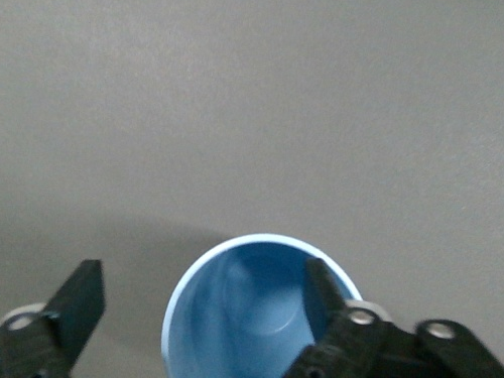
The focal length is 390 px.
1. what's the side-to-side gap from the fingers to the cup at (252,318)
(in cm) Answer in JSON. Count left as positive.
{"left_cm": -2.5}
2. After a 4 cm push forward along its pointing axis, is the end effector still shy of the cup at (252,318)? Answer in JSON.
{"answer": true}
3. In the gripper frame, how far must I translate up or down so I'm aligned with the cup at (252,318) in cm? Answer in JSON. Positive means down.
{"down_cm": 5.2}
